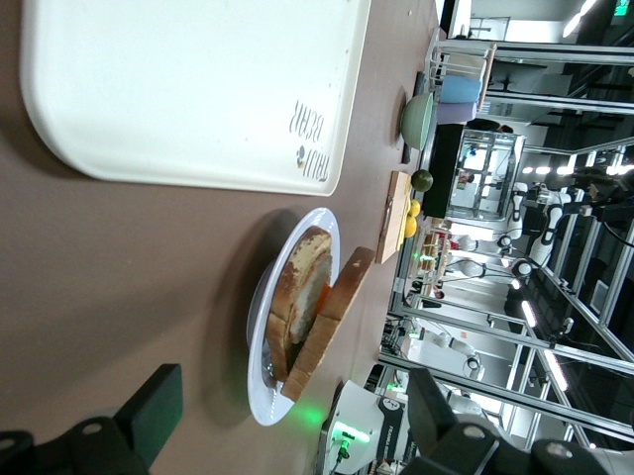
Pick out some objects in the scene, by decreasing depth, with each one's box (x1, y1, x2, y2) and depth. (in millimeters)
1. yellow lemon: [404, 216, 417, 238]; 1285 mm
2. yellow lemon: [408, 199, 421, 218]; 1282 mm
3. green avocado: [411, 169, 434, 192]; 1178 mm
4. white dish rack: [425, 29, 496, 112]; 1106 mm
5. wooden cutting board: [376, 171, 411, 263]; 1076 mm
6. green bowl: [400, 93, 433, 149]; 878 mm
7. white plate: [247, 208, 340, 426]; 360 mm
8. bread sandwich: [265, 227, 332, 382]; 334 mm
9. bread sandwich: [281, 247, 375, 402]; 314 mm
10. white plastic tray: [21, 0, 370, 195]; 282 mm

